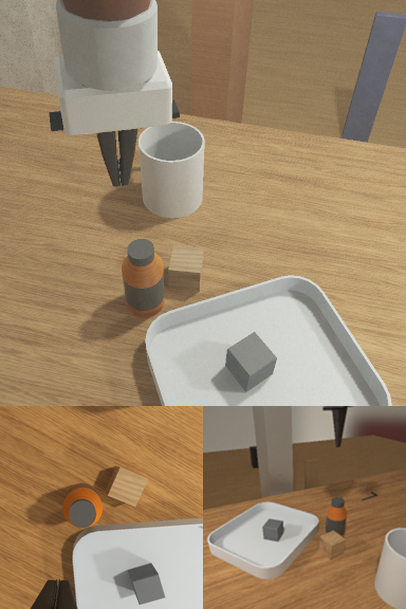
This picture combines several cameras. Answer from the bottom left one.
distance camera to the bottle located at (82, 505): 26.9 centimetres
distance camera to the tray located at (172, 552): 39.4 centimetres
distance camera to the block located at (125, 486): 33.1 centimetres
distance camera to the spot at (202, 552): 39.7 centimetres
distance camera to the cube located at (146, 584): 36.0 centimetres
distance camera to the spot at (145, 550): 39.1 centimetres
